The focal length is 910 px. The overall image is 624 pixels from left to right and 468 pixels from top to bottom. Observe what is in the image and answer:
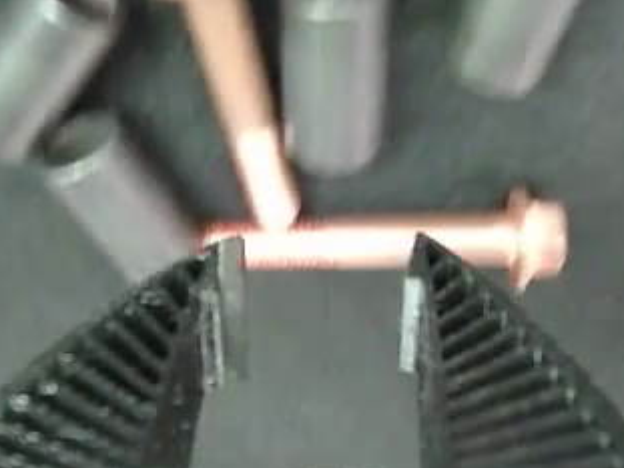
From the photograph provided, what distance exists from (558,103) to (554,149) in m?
0.01

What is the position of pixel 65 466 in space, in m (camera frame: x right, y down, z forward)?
(-0.024, 0.022, 0.091)

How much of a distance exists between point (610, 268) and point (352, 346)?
0.06 meters

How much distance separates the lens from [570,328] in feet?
0.68

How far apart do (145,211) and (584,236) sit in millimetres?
87

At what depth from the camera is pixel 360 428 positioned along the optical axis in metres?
0.24

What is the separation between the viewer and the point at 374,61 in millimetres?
143

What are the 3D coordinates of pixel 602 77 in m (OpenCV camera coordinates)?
(0.049, -0.026, 0.153)

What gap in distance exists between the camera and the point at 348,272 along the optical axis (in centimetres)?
19.2

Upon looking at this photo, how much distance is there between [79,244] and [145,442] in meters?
0.10

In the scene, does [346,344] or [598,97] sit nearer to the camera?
[598,97]

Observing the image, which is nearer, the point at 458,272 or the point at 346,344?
the point at 458,272

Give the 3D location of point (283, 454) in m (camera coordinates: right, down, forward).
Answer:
(-0.007, 0.057, 0.246)

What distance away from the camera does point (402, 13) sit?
5.65 inches

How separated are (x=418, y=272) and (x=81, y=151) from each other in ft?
0.22

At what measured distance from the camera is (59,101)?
145 mm

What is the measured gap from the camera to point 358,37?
0.14 meters

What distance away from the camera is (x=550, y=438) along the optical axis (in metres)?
0.09

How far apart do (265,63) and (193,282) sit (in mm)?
47

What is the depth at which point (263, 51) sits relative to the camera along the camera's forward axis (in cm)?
15.0

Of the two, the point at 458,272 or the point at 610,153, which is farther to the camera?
the point at 610,153
